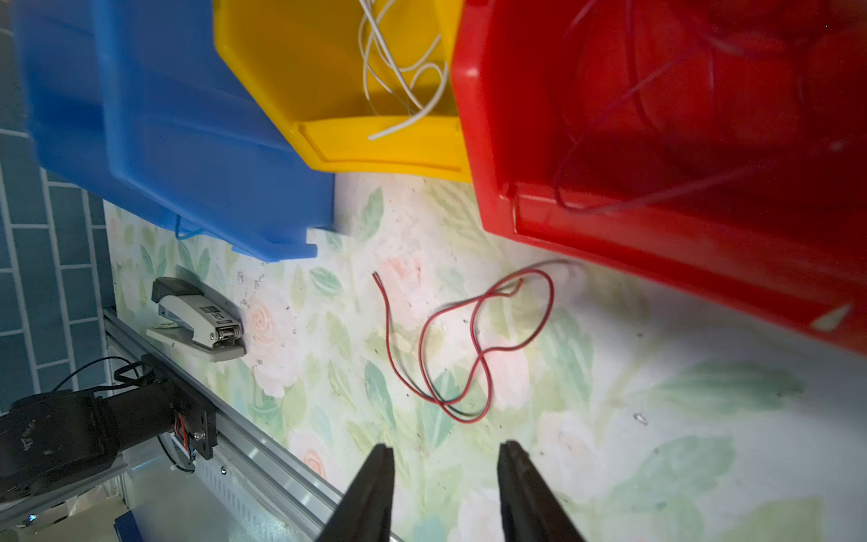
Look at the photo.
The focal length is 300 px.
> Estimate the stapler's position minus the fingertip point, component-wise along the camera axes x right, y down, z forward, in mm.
(-227, -6, 199)
